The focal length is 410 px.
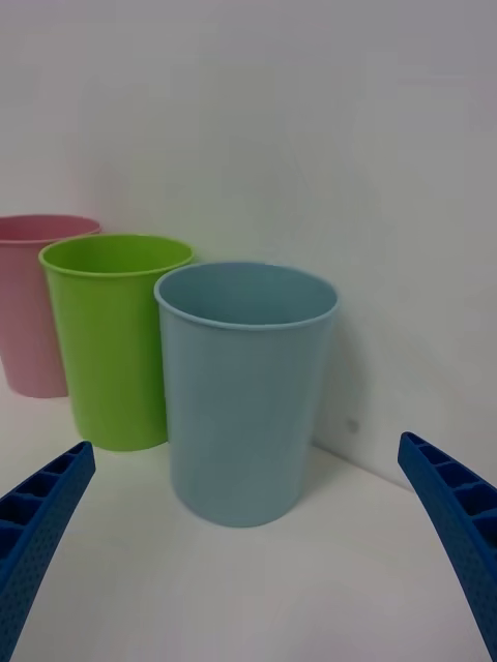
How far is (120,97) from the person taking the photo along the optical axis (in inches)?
19.42

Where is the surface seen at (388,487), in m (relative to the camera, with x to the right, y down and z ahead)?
(0.161, 0.171, 0.450)

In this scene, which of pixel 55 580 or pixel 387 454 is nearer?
pixel 55 580

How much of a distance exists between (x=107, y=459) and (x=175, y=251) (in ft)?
0.849

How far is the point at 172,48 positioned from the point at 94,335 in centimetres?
31.8

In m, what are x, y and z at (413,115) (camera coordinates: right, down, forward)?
(0.139, -0.180, 0.331)

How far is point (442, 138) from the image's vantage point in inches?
12.82

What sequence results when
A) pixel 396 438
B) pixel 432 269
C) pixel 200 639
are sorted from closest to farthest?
pixel 200 639 → pixel 432 269 → pixel 396 438

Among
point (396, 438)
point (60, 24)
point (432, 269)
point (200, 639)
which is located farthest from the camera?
point (60, 24)

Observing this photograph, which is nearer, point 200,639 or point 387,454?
point 200,639

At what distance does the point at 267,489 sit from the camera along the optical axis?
38.0 centimetres

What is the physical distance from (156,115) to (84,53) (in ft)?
0.455

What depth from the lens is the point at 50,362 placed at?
1.747 feet

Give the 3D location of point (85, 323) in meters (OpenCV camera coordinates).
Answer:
(-0.157, -0.011, 0.402)

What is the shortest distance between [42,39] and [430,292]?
0.583m

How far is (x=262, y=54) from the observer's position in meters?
0.382

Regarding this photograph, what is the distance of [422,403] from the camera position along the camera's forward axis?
411 millimetres

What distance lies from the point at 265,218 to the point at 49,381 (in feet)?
1.177

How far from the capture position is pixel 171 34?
426 millimetres

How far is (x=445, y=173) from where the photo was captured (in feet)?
1.090

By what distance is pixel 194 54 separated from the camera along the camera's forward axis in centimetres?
41.9

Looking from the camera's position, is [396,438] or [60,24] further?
[60,24]

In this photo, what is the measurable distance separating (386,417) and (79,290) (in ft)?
1.119
